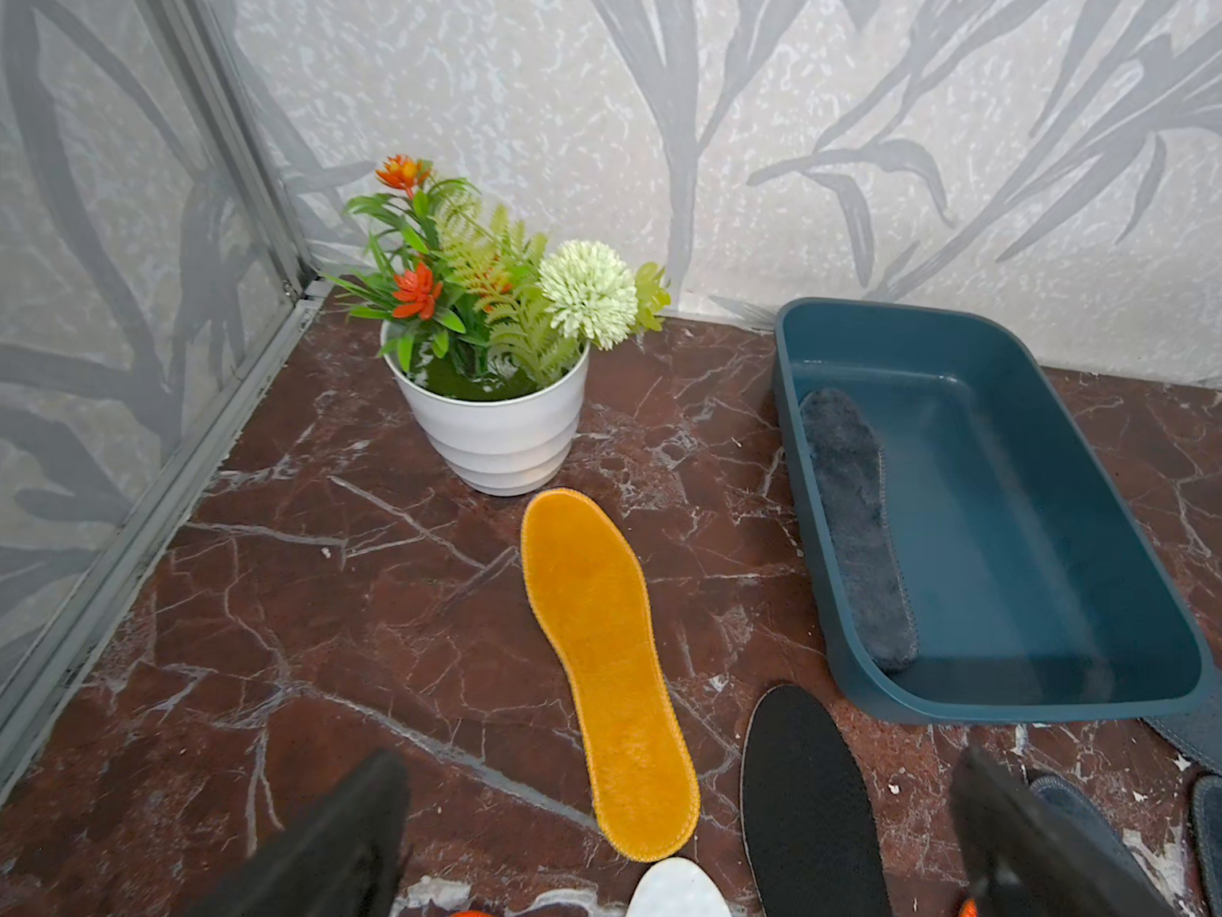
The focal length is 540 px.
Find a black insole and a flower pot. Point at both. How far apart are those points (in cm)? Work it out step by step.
Black insole: pixel (807, 816), depth ≈ 31.2 cm
Flower pot: pixel (504, 444), depth ≈ 34.6 cm
Gap across the image ≈ 27.7 cm
Depth gap = 34.6 − 31.2 = 3.4 cm
Straight-line distance = √(gap across the image² + depth gap²) = √(27.7² + 3.4²) = 27.9 cm
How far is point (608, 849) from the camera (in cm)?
29.4
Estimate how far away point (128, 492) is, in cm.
40.8
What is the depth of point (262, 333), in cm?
52.7
